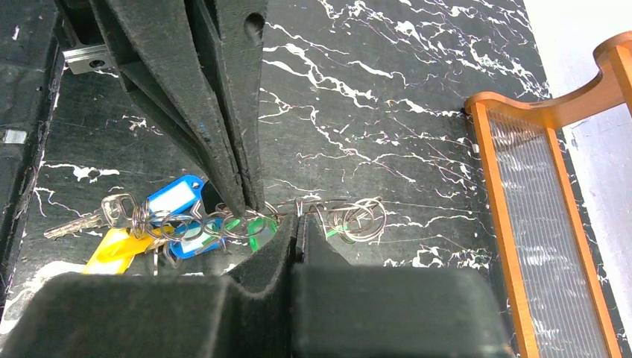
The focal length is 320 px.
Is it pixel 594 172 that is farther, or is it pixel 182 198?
pixel 594 172

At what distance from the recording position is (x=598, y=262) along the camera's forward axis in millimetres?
489

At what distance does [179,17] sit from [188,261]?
0.18 metres

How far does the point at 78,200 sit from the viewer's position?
0.21 meters

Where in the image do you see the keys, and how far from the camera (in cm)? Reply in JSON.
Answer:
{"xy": [175, 200], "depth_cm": 22.9}

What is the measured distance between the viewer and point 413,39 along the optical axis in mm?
439

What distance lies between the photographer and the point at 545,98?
57.2 cm

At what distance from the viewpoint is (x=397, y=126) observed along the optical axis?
0.37 m

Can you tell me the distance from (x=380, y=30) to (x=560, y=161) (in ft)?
1.11

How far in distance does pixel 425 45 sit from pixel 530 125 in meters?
0.19

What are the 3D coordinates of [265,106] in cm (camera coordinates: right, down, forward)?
(-4.7, -7.0, 30.0)

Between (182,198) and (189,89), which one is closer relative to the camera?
(189,89)

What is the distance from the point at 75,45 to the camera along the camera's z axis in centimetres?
13.0

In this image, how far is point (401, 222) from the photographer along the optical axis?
33.3cm

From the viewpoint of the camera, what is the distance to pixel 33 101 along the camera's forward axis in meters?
0.22

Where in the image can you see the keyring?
(350, 201)

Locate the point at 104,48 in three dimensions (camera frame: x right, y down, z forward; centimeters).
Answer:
(-9.0, -5.7, 13.6)

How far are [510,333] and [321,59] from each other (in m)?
0.37
